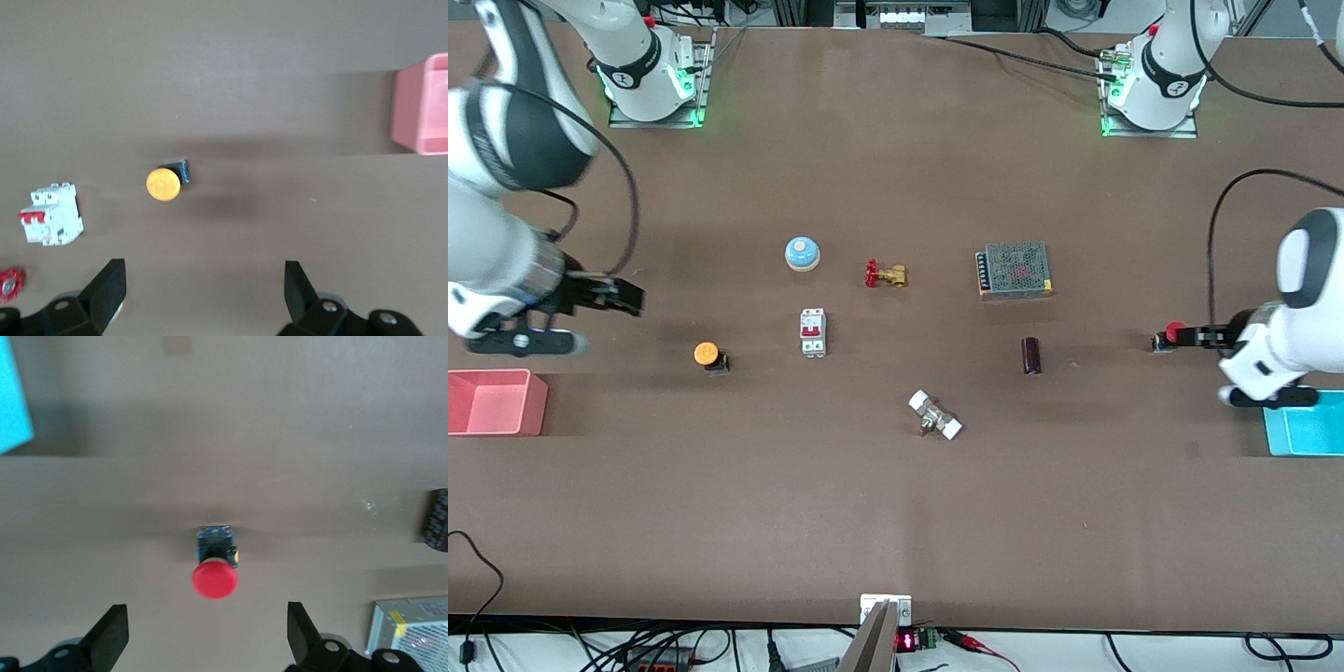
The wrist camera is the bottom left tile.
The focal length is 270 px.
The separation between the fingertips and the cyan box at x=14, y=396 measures 0.240 metres.
